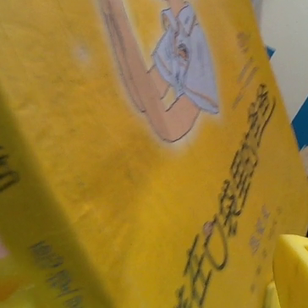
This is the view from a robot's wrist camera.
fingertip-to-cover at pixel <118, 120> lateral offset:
0.014 m left
